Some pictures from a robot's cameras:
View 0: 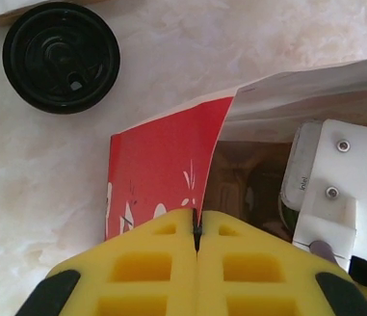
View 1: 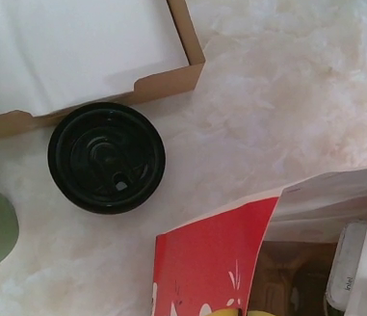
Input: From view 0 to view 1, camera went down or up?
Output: up
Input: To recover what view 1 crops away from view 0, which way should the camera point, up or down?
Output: down
